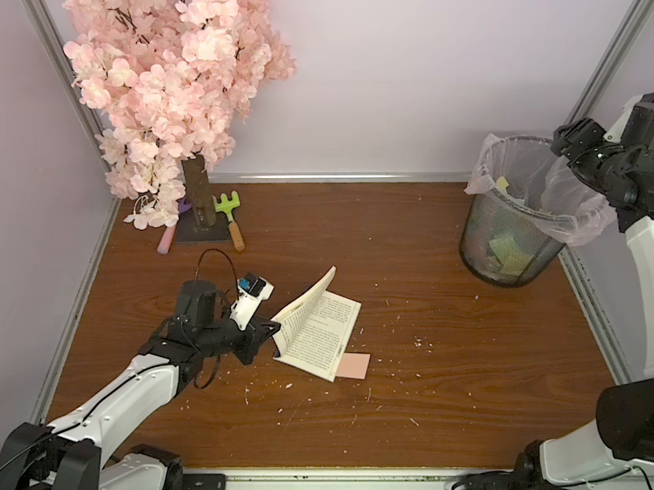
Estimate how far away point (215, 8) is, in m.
0.57
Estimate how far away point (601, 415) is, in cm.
49.2
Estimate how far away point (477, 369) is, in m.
0.90
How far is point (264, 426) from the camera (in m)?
0.83
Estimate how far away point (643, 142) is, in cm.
54.1
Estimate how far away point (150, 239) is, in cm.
111.1
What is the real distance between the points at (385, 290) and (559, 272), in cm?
41.7
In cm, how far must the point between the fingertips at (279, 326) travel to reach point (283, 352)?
7.1
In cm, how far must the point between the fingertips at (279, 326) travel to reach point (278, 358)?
9.2
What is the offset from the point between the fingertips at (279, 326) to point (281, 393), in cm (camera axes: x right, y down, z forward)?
0.4, 13.5, 1.9
